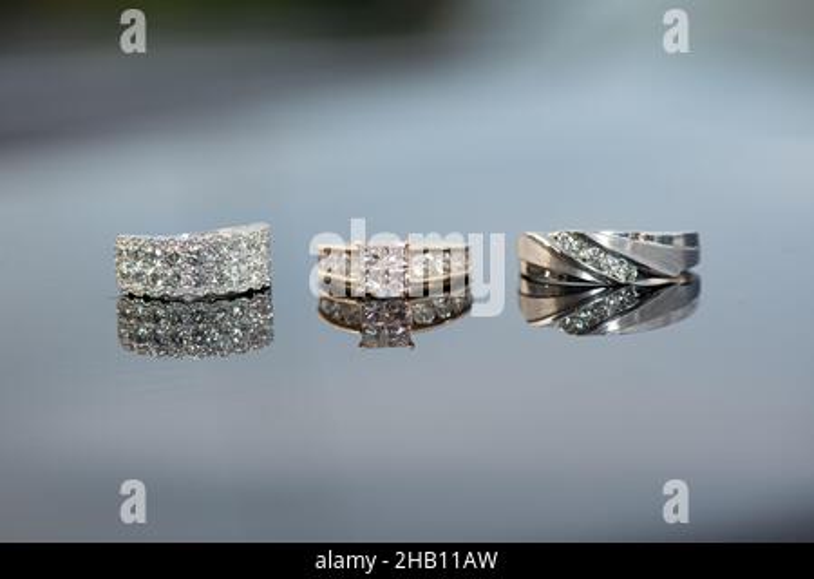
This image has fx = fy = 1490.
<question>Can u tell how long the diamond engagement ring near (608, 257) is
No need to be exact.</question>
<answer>23 millimeters.</answer>
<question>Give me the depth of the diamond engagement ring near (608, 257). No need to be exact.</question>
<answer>Its depth is about 191 millimeters.</answer>
